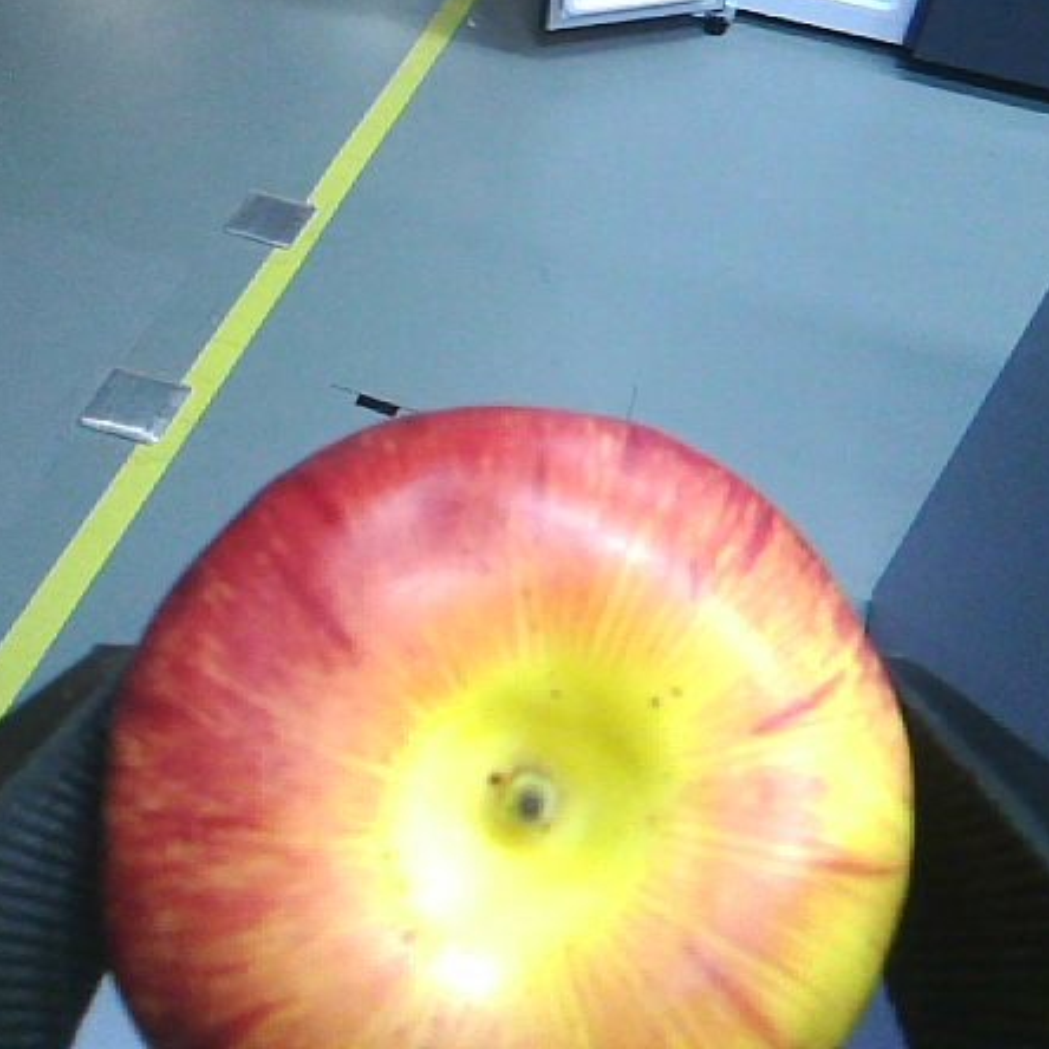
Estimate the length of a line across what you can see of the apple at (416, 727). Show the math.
True span ≈ 7.1 cm
Edge pixels: (112, 727), (901, 727)
Span in the image = 901 - 112 = 789 px
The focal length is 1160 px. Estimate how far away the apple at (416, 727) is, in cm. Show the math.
Distance from the camera = focal length × true span / span in the image = 1160 × 7.1 / 789 = 10.4 cm
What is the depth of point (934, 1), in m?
2.25
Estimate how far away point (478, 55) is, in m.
2.31
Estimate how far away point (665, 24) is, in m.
2.43
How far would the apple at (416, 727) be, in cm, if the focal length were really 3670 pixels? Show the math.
Distance from the camera = focal length × true span / span in the image = 3670 × 7.1 / 789 = 33.0 cm
